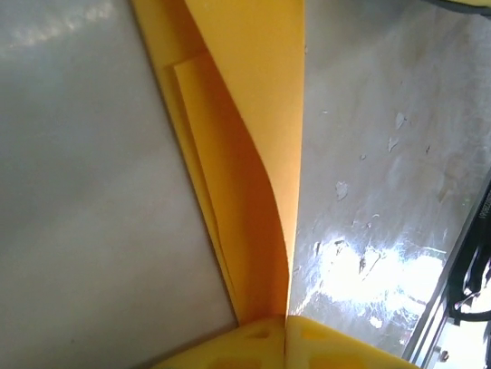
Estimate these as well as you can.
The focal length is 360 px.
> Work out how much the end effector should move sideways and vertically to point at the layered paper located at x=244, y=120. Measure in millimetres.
8 left; 57 up
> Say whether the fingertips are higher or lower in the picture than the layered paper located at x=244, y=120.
lower
